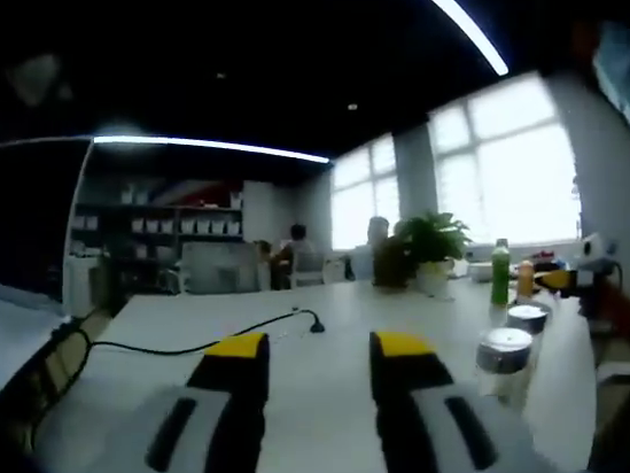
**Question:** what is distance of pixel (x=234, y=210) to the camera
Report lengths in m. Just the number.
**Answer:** 5.05

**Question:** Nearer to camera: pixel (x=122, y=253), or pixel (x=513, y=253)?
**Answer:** pixel (x=513, y=253)

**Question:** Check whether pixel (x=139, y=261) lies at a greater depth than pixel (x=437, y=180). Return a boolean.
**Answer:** True

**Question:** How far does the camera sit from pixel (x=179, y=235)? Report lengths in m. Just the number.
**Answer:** 4.38

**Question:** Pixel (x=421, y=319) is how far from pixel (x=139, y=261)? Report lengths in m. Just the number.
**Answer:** 5.04

